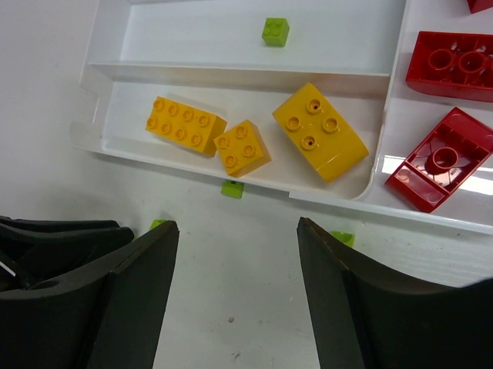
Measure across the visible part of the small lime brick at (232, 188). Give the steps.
True span ≈ 1.8 cm
Opposite edges: (222, 186), (243, 191)
Span in the image = √((243 - 222)² + (191 - 186)²) = 22 px
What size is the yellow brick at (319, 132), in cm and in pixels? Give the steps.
True span ≈ 5.9 cm
Opposite edges: (290, 96), (349, 168)
Span in the image = √((349 - 290)² + (168 - 96)²) = 93 px
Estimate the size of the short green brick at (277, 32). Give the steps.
True span ≈ 1.9 cm
Opposite edges: (263, 31), (288, 33)
Span in the image = √((288 - 263)² + (33 - 31)²) = 25 px
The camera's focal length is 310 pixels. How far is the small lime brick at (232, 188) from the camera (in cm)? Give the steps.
Distance from the camera = focal length × true span / span in the image = 310 × 1.8 / 22 = 25.4 cm
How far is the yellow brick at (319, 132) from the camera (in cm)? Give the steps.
Distance from the camera = focal length × true span / span in the image = 310 × 5.9 / 93 = 19.7 cm
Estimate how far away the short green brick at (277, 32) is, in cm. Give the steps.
Distance from the camera = focal length × true span / span in the image = 310 × 1.9 / 25 = 23.6 cm
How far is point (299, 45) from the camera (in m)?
0.23
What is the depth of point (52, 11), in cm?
36.0
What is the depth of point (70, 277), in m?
0.08
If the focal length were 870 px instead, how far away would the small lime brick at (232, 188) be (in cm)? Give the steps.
Distance from the camera = focal length × true span / span in the image = 870 × 1.8 / 22 = 71.2 cm
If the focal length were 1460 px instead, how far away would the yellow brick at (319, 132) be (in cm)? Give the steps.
Distance from the camera = focal length × true span / span in the image = 1460 × 5.9 / 93 = 92.6 cm
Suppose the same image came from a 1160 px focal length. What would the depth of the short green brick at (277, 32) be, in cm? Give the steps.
Distance from the camera = focal length × true span / span in the image = 1160 × 1.9 / 25 = 88.2 cm
